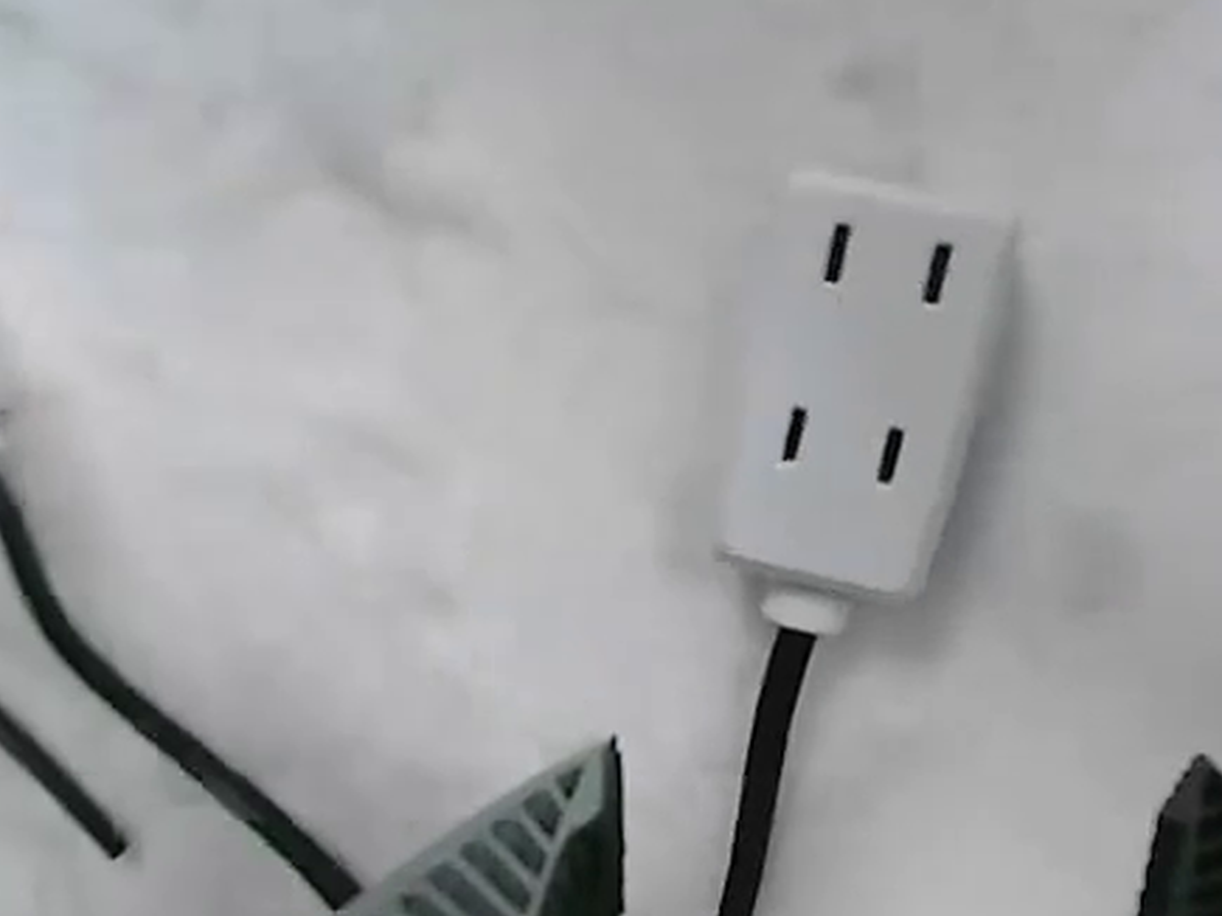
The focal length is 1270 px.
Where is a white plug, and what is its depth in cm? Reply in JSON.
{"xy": [880, 285], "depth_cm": 14.6}
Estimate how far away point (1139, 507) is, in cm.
16.0
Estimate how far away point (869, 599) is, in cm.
15.8
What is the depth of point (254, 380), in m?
0.17
